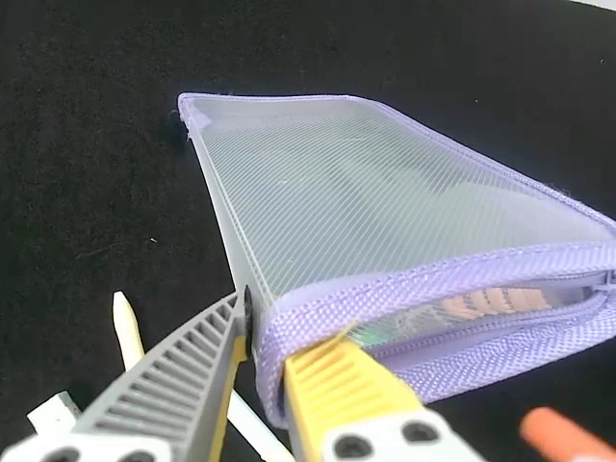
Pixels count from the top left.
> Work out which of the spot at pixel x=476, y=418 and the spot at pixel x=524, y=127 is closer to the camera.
the spot at pixel x=476, y=418
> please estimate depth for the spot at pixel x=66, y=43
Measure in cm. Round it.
about 32cm
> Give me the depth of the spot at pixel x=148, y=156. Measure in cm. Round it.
about 30cm
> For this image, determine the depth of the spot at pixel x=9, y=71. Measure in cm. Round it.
about 31cm
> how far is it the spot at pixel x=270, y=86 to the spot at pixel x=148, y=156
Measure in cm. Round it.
about 11cm
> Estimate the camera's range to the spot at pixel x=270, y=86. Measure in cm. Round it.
about 33cm
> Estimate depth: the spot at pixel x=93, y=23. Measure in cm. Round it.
about 33cm
